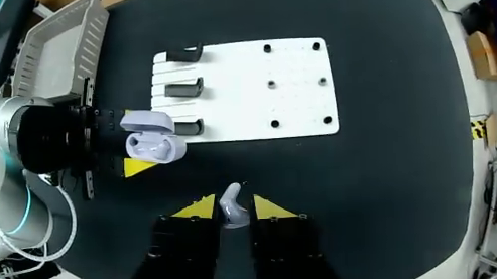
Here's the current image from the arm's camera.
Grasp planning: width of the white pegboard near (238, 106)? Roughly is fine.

roughly 0.16 metres

